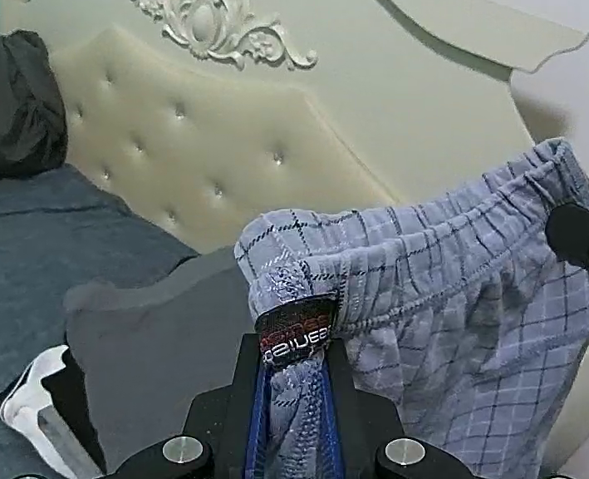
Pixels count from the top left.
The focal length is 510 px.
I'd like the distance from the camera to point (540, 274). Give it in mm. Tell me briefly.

Roughly 154mm.

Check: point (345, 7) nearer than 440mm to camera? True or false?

False.

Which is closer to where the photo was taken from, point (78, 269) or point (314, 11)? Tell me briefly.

Should be point (314, 11).

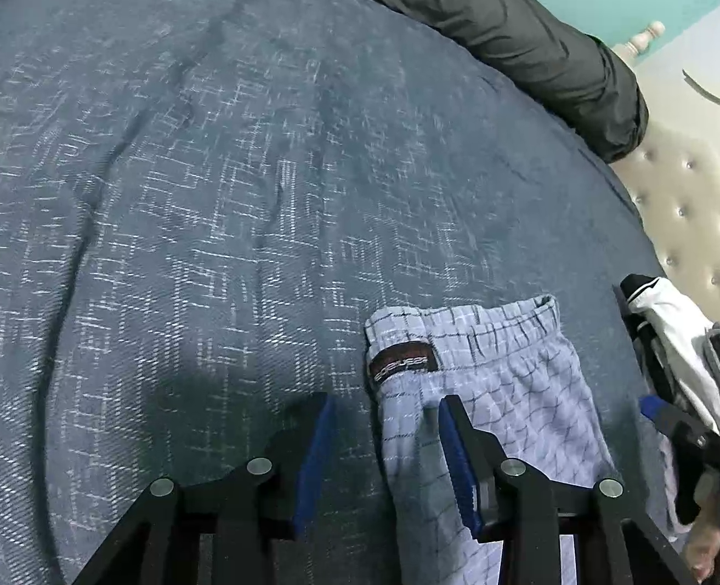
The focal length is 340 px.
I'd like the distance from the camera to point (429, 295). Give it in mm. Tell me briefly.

Roughly 181mm.

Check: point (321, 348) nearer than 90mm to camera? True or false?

False.

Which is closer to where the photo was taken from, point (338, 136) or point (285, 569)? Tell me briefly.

Should be point (285, 569).

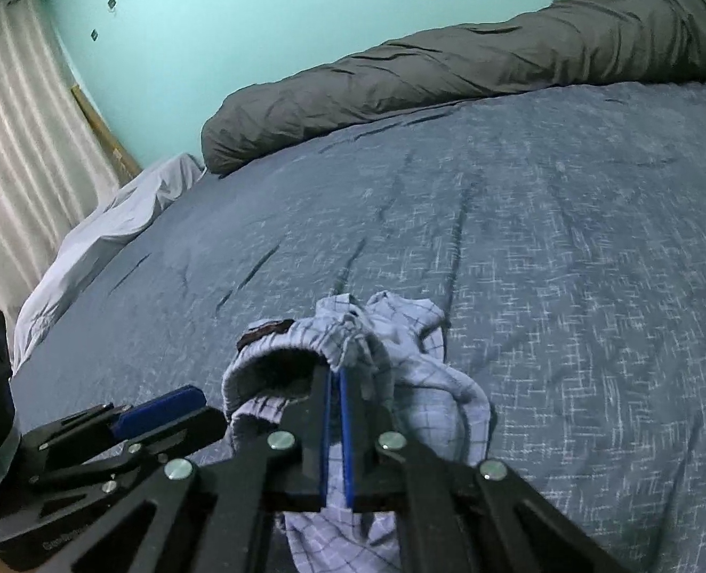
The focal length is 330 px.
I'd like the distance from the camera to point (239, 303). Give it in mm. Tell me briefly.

Roughly 365mm.

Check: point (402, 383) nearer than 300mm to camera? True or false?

True.

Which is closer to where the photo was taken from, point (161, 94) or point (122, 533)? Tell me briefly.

Should be point (122, 533).

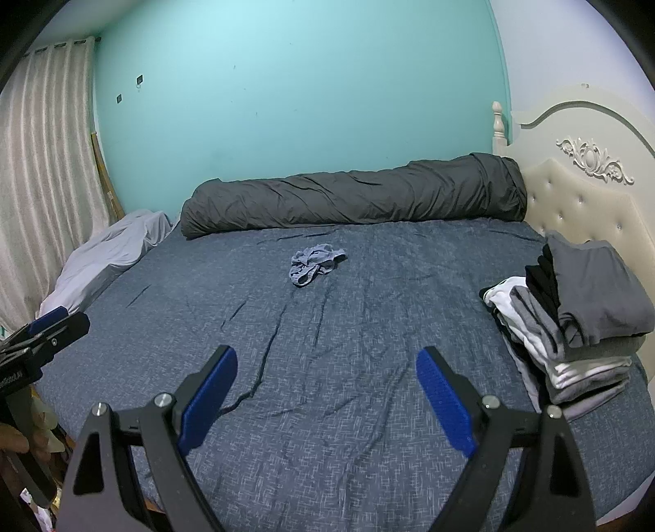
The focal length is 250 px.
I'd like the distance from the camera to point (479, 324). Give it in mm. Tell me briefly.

Roughly 516mm.

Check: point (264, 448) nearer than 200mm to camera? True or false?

False.

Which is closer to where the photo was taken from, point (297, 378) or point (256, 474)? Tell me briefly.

Should be point (256, 474).

